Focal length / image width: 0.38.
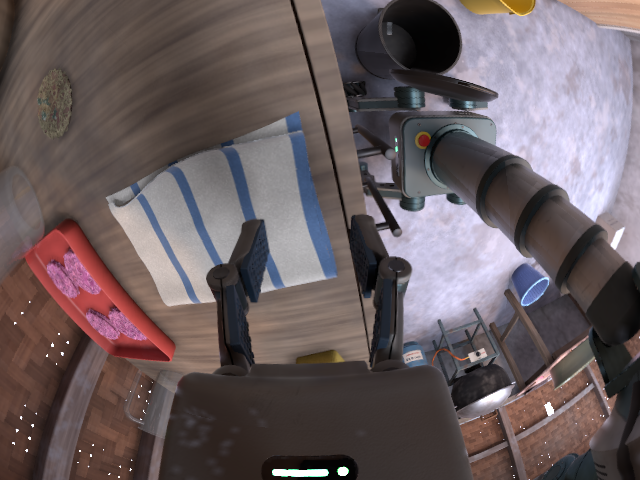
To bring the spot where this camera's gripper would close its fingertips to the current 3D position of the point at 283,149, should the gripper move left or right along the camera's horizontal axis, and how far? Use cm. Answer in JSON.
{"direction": "left", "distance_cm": 1.9}

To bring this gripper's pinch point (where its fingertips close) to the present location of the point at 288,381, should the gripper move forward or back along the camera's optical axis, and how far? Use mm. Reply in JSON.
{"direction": "back", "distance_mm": 85}

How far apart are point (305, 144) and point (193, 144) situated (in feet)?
0.281

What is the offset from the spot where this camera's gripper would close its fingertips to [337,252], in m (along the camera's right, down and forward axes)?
(0.022, 0.008, 0.084)

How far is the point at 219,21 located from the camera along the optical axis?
10.6 cm

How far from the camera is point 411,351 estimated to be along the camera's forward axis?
5.762 ft

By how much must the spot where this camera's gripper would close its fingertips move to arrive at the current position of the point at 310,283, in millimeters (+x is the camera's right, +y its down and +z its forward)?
(-3, 40, 106)

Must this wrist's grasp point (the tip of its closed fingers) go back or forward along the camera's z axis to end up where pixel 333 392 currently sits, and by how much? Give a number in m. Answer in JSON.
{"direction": "back", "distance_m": 0.089}

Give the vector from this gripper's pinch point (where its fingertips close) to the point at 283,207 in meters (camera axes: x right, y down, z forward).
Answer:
(-0.023, -0.029, 0.054)

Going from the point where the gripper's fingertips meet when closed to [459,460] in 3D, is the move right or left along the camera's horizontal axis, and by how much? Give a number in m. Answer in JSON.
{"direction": "right", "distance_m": 0.036}

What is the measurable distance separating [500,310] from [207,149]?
248.5cm

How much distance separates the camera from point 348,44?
27.65 inches

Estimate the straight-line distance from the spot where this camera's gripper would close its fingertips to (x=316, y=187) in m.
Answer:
0.064

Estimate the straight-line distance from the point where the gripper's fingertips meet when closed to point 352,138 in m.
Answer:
0.087

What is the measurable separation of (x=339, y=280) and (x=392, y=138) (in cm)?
54.7

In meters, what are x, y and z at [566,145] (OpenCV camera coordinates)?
(1.555, -0.596, 0.871)

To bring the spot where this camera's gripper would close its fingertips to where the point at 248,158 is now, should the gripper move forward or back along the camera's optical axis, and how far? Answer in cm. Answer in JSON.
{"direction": "forward", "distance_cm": 2.9}

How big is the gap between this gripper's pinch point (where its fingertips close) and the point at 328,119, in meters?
0.091

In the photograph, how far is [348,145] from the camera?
167 mm

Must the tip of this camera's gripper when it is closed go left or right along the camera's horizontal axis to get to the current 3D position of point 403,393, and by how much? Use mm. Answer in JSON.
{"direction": "right", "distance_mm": 26}
